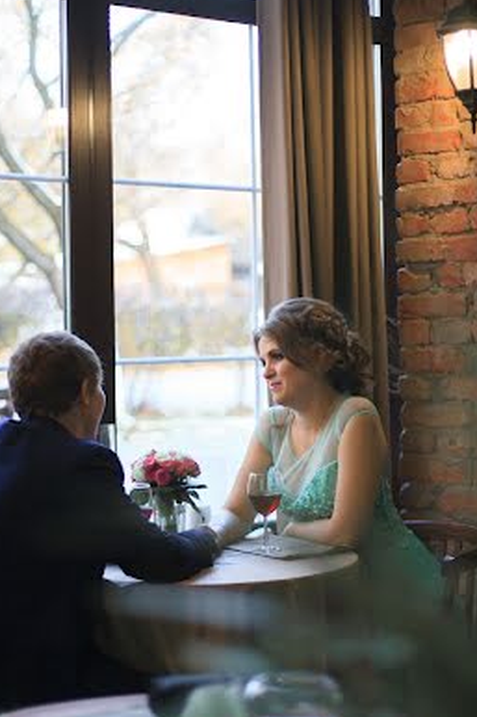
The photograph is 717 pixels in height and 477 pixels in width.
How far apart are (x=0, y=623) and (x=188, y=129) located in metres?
2.08

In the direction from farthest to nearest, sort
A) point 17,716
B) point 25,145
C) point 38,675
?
point 25,145 > point 38,675 > point 17,716

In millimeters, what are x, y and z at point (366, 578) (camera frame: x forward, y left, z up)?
(501, -40, -69)

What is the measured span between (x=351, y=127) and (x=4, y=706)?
253 centimetres

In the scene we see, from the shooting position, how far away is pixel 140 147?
493cm

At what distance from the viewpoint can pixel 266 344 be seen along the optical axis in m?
4.50

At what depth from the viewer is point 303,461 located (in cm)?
442

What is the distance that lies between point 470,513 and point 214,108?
1541 millimetres

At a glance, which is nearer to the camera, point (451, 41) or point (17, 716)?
point (17, 716)

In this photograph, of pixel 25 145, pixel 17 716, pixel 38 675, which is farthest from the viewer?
pixel 25 145

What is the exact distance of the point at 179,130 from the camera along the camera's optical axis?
5.03m

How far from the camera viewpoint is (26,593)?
347cm

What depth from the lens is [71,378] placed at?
3744 mm

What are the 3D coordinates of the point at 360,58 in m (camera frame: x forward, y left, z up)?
(5.34, -0.41, 1.00)

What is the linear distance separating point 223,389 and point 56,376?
1.43 metres

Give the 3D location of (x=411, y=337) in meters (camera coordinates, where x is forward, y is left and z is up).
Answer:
(5.39, -0.58, 0.07)

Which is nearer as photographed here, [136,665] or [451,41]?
[136,665]

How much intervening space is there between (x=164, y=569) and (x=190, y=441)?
1.31 m

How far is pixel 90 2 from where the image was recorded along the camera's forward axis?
4788mm

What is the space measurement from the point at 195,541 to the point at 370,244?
176 centimetres

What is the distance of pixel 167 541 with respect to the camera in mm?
3710

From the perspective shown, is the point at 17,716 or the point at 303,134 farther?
the point at 303,134

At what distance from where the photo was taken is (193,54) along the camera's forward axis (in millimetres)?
5056
